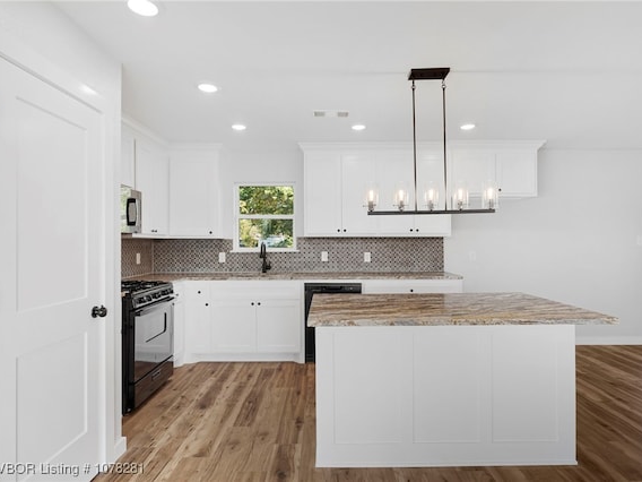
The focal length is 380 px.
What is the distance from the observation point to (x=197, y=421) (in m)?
2.72

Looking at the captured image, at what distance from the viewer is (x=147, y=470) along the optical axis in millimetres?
2143

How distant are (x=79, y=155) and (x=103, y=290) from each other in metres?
0.73

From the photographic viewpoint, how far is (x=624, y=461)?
2.13 m

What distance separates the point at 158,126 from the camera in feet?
11.9

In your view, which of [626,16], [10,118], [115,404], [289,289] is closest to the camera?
[10,118]

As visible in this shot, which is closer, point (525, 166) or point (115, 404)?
point (115, 404)

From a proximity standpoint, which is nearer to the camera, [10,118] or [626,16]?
[10,118]

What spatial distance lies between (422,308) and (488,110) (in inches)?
76.2

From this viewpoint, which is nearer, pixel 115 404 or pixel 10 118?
pixel 10 118

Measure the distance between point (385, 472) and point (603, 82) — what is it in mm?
2925

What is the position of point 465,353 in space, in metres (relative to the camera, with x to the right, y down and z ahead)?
(0.82, 0.64, 2.11)

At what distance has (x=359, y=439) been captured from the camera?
6.97 feet

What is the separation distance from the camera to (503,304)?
2286mm

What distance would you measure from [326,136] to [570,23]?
241cm

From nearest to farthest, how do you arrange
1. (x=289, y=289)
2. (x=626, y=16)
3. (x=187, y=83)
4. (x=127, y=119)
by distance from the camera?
(x=626, y=16), (x=187, y=83), (x=127, y=119), (x=289, y=289)

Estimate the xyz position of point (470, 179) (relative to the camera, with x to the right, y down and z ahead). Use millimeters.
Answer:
(1684, -691, 4178)

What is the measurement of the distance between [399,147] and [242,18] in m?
2.67

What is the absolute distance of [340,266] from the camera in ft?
15.2

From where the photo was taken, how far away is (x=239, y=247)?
4737 millimetres

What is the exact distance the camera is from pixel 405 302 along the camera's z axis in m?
2.43

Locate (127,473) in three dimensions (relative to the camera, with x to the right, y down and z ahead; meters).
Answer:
(-1.08, 1.29, 2.12)

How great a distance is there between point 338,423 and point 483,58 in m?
2.31
